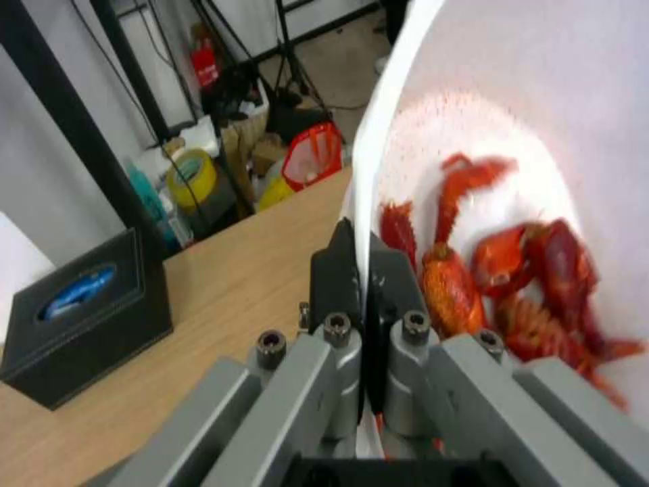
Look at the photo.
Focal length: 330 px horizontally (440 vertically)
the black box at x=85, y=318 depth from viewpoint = 19 inches
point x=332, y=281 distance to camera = 4 inches
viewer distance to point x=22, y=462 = 19 inches
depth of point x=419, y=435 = 4 inches
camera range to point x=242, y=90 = 78 inches
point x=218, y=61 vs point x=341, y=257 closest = Point x=341, y=257
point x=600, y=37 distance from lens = 7 inches
